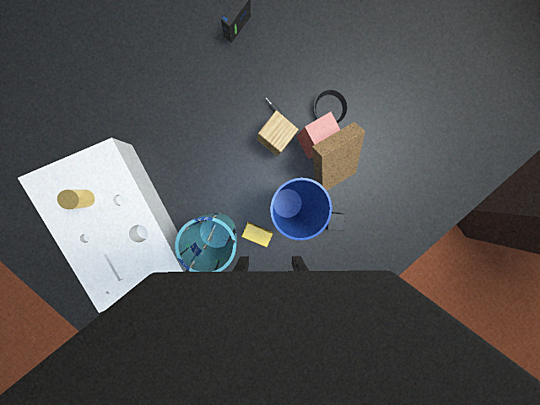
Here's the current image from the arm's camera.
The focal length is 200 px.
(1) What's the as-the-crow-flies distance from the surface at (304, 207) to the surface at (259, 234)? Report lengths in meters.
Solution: 0.09
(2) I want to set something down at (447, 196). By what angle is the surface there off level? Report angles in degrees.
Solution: 0
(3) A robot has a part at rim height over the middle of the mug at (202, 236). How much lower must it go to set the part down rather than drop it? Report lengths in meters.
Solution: 0.09
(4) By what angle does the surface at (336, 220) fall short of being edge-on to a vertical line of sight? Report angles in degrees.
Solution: 90
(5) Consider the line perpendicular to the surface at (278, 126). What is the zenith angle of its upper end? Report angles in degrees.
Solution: 0
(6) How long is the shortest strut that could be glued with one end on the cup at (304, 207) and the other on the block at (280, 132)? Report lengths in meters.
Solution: 0.05
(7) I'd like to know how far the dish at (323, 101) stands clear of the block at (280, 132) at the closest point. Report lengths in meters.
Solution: 0.05
